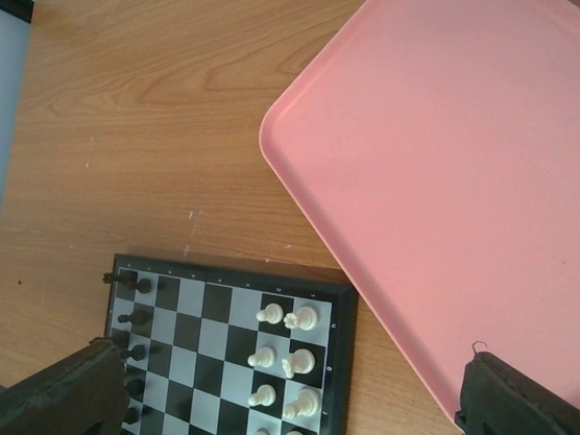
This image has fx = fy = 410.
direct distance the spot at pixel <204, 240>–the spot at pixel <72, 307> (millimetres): 231
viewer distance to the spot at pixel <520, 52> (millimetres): 272
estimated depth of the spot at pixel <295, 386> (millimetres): 311
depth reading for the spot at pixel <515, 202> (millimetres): 261
